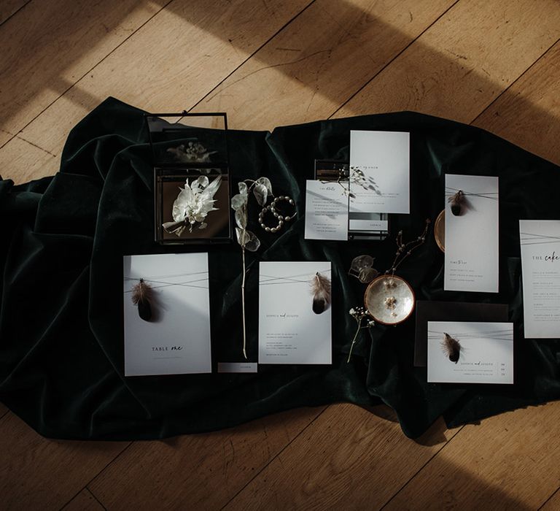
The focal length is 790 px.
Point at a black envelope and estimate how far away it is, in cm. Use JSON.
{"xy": [450, 316], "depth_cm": 137.6}
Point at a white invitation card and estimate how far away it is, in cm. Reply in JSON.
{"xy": [166, 314], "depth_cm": 135.8}
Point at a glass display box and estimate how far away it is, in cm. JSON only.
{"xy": [190, 177], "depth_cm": 137.0}
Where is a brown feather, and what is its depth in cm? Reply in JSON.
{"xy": [143, 299], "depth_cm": 134.4}
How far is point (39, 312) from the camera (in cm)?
137.1
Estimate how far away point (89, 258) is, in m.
1.388
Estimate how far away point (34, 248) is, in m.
1.353
